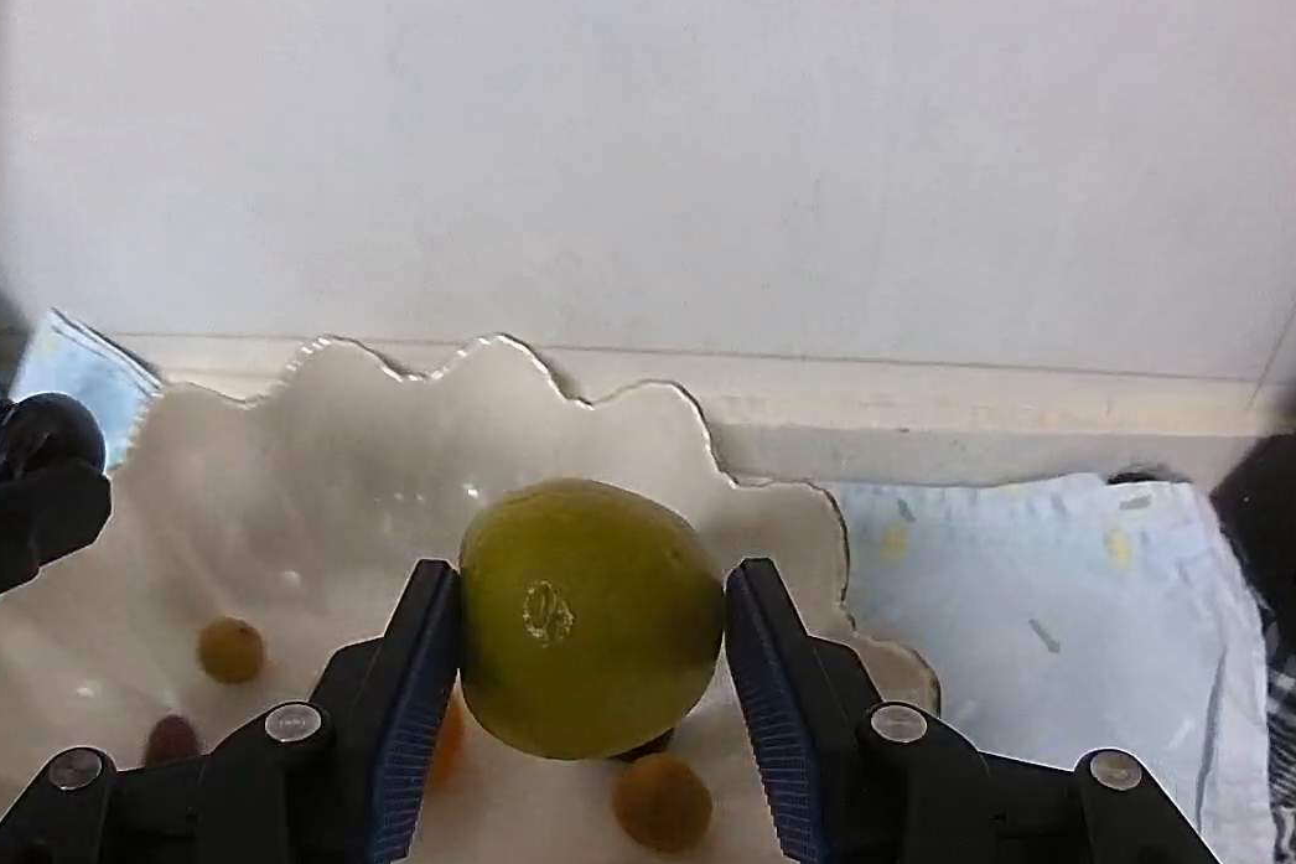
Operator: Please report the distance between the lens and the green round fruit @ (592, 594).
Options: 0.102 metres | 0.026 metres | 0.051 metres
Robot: 0.102 metres
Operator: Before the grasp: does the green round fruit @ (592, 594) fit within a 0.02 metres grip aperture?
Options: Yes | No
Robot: No
